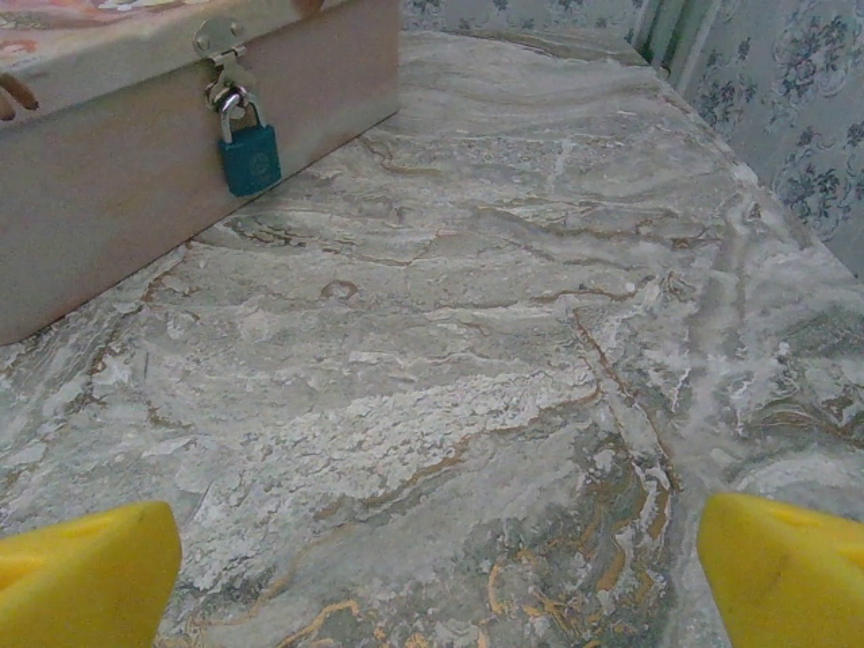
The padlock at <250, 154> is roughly 24 millimeters across.
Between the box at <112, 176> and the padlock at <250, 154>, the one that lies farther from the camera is the padlock.
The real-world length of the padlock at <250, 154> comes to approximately 46 millimeters.
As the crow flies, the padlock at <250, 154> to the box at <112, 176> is 57 millimeters.
